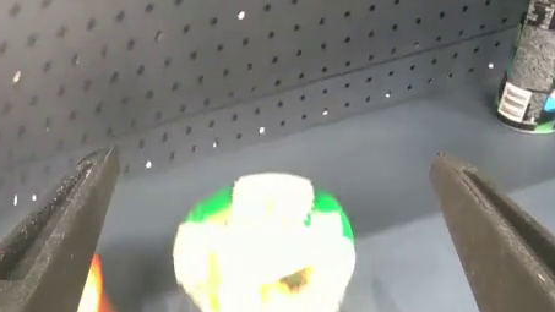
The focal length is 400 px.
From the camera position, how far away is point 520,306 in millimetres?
77

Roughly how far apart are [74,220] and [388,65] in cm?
40.8

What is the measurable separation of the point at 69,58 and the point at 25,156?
0.121 m

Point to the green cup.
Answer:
(265, 261)

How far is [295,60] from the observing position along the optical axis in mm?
403

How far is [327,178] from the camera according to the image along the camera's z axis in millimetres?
389

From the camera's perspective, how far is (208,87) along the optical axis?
39.2 cm

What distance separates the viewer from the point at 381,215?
1.135 feet

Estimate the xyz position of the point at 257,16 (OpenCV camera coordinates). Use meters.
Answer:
(-0.018, -0.123, 0.365)

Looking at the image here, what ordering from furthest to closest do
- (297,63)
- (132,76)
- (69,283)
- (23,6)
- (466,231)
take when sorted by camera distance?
(297,63) > (132,76) > (23,6) > (466,231) > (69,283)

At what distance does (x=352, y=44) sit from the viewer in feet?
1.352

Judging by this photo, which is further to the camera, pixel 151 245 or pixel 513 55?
pixel 513 55

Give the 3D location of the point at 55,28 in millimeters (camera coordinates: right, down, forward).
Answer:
(-181, -104, 318)

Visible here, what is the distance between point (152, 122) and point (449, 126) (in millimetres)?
303

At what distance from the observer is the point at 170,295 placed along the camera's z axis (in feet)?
0.993

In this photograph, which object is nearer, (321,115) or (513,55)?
(513,55)

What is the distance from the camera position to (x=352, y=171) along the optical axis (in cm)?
39.2

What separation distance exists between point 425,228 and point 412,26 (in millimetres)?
209
